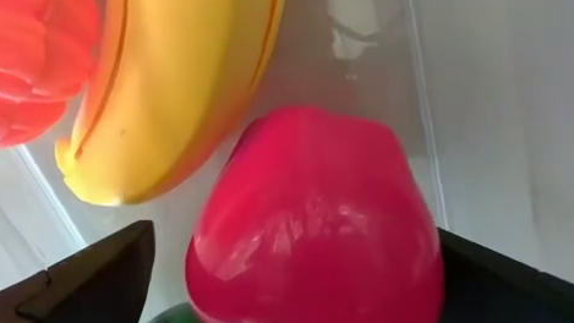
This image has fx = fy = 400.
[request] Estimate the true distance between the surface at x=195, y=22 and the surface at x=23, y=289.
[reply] It comes to 5.5 cm.
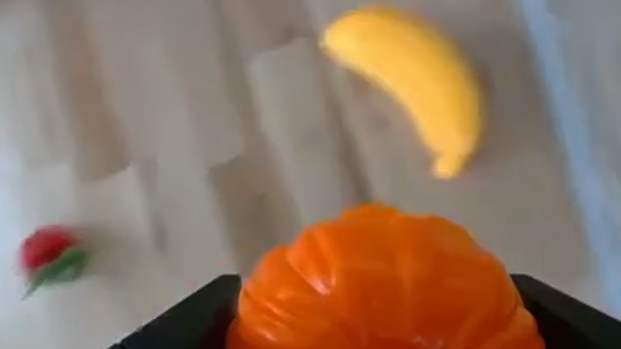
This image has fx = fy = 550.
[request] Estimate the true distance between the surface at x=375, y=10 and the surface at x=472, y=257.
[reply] It comes to 20.7 cm.
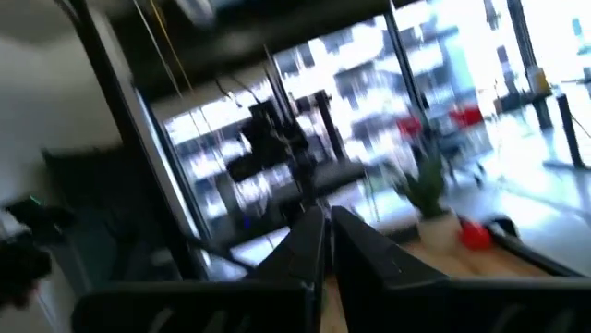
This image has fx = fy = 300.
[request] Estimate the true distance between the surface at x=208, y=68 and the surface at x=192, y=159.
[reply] It comes to 107.5 cm.
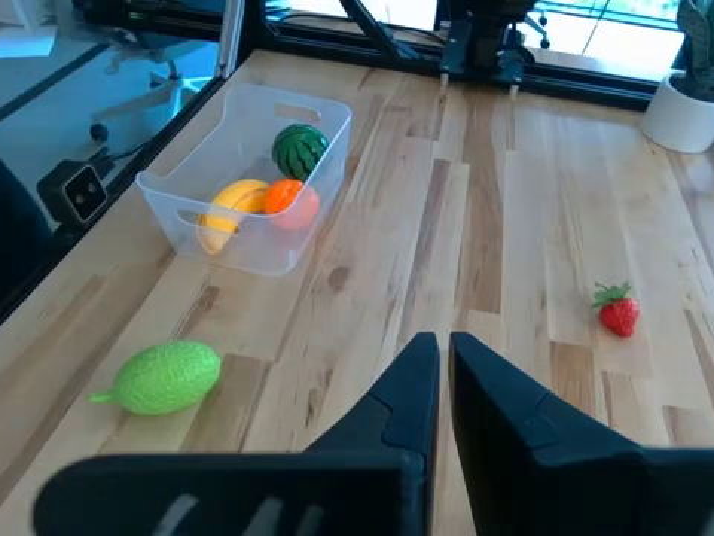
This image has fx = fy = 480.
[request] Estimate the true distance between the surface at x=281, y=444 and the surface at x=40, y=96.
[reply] It comes to 196.9 cm.
